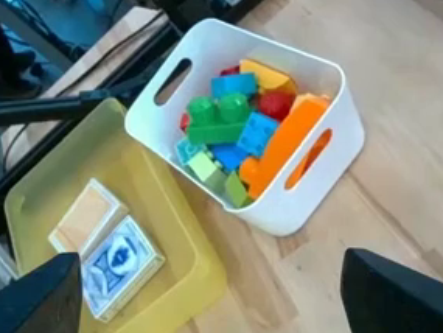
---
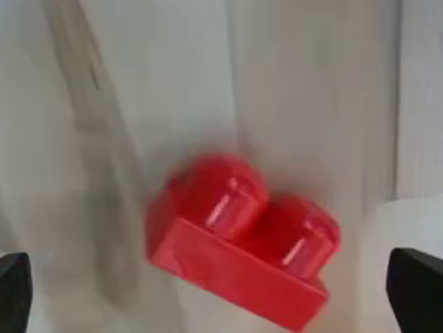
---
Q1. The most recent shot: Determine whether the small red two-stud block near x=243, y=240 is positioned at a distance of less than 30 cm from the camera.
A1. yes

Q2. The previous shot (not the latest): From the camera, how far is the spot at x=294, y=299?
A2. 41.3 cm

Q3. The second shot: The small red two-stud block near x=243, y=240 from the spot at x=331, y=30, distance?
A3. 7.3 cm

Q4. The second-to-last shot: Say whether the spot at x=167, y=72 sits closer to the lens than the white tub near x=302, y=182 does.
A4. no

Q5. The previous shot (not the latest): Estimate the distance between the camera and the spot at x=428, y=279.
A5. 9.2 cm

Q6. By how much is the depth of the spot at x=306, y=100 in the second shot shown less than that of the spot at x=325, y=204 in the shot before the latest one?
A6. 26.1 cm

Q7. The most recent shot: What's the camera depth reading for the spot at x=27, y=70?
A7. 16.3 cm

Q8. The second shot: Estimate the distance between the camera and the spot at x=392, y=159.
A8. 19.1 cm

